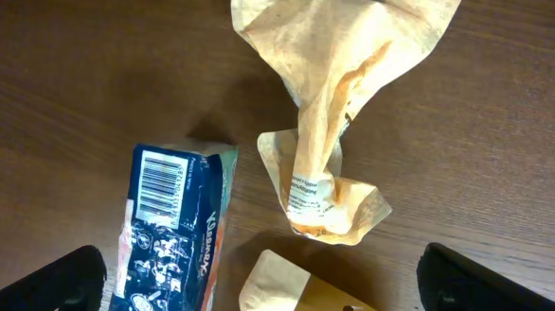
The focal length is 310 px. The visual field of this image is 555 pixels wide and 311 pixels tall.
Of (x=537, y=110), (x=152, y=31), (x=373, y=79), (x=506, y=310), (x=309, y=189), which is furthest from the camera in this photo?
(x=152, y=31)

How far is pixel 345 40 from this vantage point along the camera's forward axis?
190 millimetres

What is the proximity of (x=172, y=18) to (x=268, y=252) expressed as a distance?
0.692 feet

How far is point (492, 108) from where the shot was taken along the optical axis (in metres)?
0.231

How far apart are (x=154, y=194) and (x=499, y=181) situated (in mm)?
249

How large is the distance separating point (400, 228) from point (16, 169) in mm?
354

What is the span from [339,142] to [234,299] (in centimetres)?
16.5

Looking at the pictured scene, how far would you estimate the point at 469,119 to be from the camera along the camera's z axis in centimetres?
23.4

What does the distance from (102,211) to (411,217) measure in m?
0.270

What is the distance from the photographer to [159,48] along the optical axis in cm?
25.9

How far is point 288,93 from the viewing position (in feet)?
0.812

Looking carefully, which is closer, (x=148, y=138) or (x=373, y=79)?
(x=373, y=79)

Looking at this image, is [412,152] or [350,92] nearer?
[350,92]

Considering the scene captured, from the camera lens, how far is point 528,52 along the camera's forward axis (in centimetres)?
22.5

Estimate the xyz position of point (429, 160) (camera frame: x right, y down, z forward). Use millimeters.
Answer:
(118, 4, 240)

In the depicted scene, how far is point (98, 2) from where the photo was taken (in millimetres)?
263

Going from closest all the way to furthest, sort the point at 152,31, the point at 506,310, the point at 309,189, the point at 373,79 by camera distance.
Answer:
the point at 506,310 < the point at 309,189 < the point at 373,79 < the point at 152,31

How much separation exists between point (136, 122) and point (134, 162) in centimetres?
8.8

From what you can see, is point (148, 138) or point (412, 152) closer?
point (412, 152)

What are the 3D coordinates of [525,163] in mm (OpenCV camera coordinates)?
(185, 6, 232)

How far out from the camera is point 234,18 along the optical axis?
224 mm

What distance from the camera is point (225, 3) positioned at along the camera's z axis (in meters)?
0.249

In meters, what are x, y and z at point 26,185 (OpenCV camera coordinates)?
(-0.241, 0.029, 0.287)
